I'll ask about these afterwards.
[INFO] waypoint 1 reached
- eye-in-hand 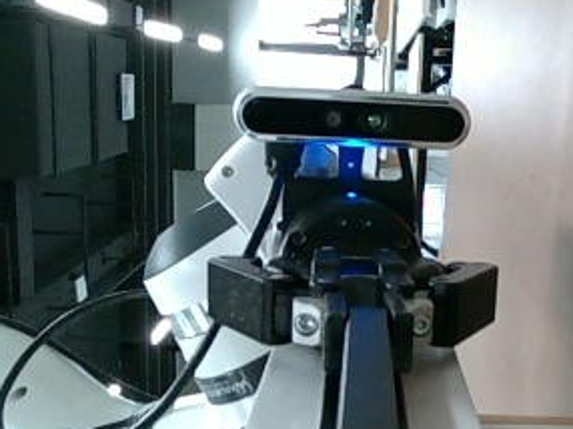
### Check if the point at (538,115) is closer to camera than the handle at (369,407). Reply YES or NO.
NO

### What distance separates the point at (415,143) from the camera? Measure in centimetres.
roughly 35.4 cm

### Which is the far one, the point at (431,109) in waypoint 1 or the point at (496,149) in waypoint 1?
the point at (496,149) in waypoint 1

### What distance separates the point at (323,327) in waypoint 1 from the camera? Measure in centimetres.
roughly 26.0 cm

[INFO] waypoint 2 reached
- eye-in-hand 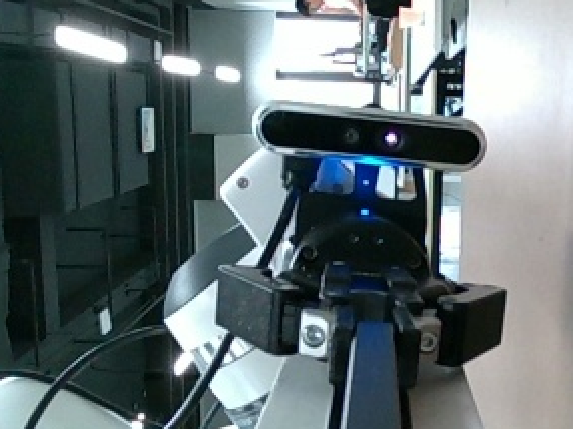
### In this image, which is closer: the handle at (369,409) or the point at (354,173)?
the handle at (369,409)

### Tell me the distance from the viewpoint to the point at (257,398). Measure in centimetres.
roughly 53.0 cm

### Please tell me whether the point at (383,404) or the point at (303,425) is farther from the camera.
the point at (303,425)

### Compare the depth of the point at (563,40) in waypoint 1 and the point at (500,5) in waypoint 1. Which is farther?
the point at (500,5) in waypoint 1

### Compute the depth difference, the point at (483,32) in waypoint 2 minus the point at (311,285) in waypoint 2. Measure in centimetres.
roughly 85.9 cm

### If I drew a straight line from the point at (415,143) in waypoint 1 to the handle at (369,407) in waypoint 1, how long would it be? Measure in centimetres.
roughly 19.8 cm

